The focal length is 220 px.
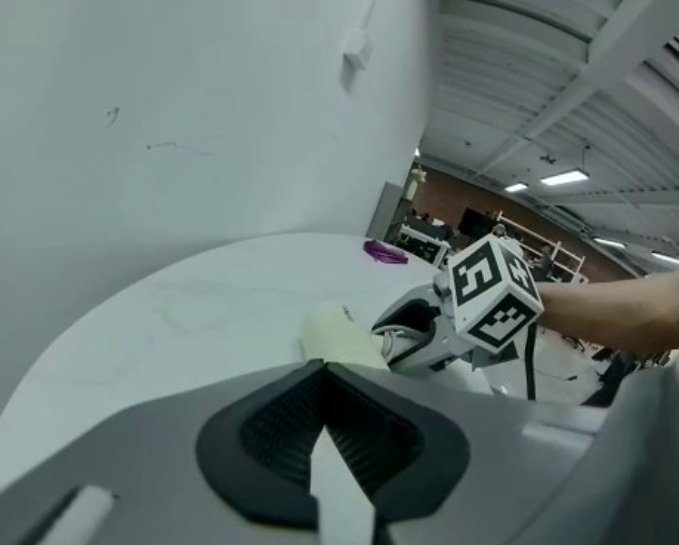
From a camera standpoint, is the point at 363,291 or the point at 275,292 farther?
the point at 363,291

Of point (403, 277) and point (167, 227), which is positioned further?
point (403, 277)

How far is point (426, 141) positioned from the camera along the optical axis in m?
4.35

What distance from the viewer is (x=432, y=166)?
4.34 metres

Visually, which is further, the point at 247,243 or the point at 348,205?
the point at 348,205

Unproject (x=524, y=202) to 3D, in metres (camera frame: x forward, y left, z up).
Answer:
(3.978, -4.002, 1.415)

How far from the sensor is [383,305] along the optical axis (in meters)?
0.47

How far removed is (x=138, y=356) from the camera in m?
0.17

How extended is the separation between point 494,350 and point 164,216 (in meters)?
0.47

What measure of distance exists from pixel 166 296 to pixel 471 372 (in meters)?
0.49

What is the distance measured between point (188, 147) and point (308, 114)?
33.5 centimetres

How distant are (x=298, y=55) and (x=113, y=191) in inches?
17.55

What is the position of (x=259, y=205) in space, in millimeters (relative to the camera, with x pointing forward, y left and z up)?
(494, 189, 159)

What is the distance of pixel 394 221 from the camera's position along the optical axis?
69.81 inches

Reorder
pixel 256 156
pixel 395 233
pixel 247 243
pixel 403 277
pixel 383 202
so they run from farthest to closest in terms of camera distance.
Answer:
pixel 395 233, pixel 383 202, pixel 403 277, pixel 247 243, pixel 256 156

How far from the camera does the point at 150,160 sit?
8.98 inches

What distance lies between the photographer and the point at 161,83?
18.1 centimetres

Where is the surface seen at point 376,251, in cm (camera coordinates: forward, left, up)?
(75.2, -12.5, 7.2)

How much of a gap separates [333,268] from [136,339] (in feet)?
1.39

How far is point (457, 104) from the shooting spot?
8.507ft

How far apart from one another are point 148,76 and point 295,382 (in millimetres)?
372

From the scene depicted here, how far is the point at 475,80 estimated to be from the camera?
6.248ft

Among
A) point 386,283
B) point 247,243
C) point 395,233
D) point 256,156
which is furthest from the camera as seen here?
point 395,233
